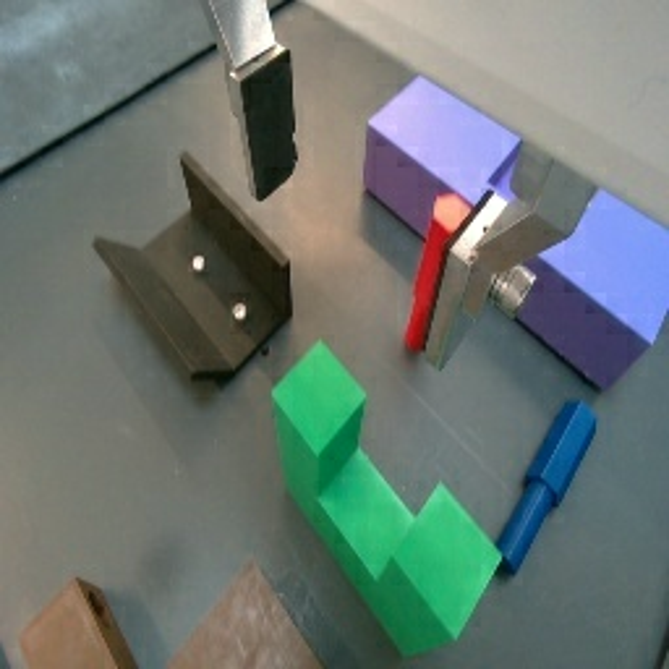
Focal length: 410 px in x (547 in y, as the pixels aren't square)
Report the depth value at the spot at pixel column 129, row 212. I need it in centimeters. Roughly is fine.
Around 36 cm.
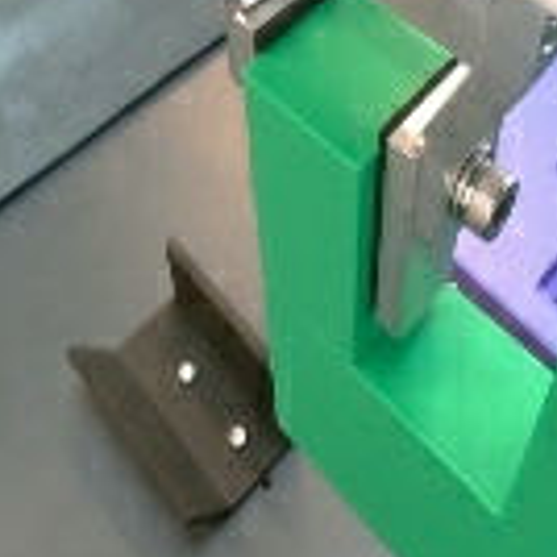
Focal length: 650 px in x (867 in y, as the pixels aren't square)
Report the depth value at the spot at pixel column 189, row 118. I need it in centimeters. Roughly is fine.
Around 56 cm.
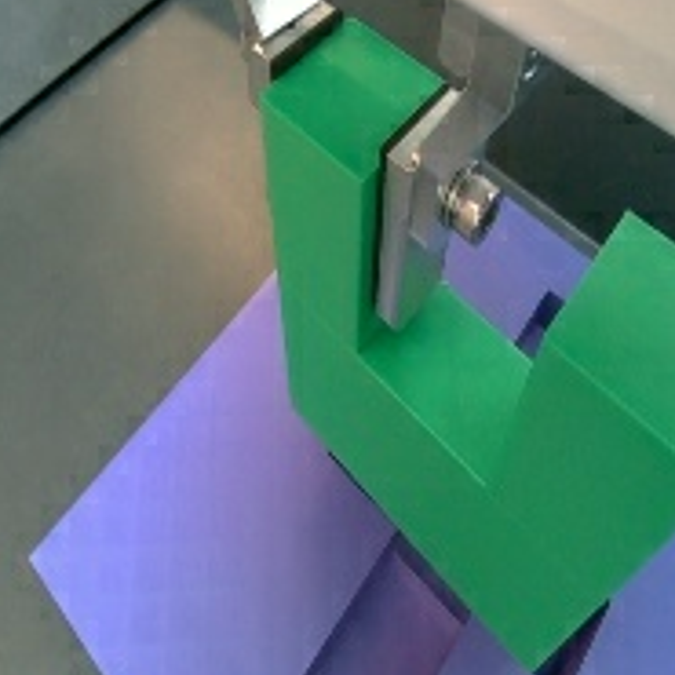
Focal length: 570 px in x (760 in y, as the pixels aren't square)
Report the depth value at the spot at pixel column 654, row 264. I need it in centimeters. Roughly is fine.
Around 11 cm.
